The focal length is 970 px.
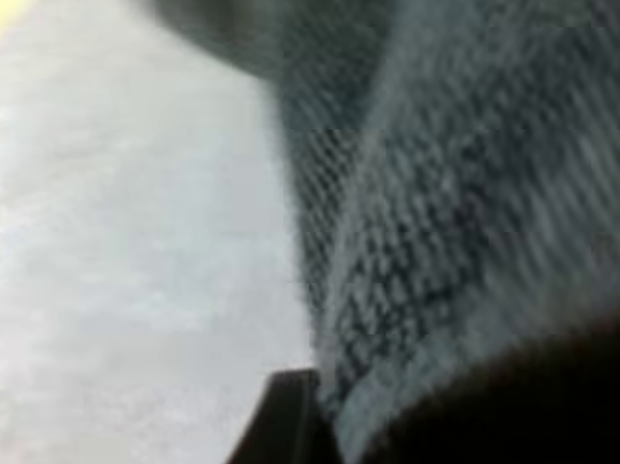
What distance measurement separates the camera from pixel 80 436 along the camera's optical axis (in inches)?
11.80

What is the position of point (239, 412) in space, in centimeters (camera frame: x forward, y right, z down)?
(25.7, -1.9, 4.7)

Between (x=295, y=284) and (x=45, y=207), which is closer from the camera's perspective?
(x=295, y=284)

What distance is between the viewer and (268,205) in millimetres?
254

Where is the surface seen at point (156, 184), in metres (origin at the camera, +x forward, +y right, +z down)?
(0.284, -0.045, -0.014)

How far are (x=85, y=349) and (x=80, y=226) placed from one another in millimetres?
39

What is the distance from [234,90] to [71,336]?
0.100m

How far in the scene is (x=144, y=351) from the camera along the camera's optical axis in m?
0.283

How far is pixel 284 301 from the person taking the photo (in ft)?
0.815

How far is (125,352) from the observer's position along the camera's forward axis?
28.9cm

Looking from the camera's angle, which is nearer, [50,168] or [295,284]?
[295,284]

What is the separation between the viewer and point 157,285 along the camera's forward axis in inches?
11.10

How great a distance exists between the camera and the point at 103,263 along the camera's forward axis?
0.981 feet

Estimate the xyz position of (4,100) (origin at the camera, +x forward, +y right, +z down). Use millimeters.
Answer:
(341, -107, -46)

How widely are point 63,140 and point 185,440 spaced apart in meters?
0.109

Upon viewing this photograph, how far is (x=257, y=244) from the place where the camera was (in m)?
0.256

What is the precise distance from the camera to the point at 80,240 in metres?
0.307

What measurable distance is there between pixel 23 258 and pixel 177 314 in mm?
80

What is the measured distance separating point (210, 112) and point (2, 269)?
111 millimetres
